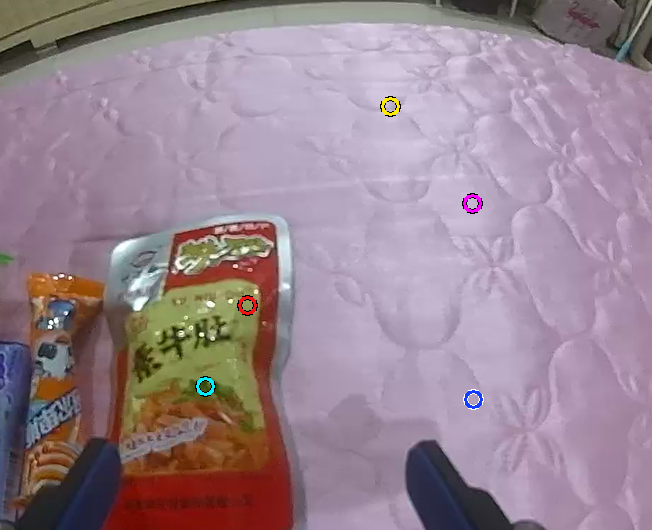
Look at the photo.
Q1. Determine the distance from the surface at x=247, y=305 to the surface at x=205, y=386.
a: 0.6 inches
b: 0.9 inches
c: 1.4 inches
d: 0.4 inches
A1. c

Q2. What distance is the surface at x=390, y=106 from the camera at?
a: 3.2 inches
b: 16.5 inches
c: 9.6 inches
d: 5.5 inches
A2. c

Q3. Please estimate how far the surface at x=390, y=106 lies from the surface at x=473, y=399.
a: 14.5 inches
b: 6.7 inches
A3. b

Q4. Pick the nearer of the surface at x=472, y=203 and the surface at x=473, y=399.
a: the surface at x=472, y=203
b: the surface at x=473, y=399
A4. b

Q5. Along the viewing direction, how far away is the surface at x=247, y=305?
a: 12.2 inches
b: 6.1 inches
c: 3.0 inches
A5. b

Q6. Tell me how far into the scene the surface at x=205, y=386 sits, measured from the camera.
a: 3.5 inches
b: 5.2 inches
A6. b

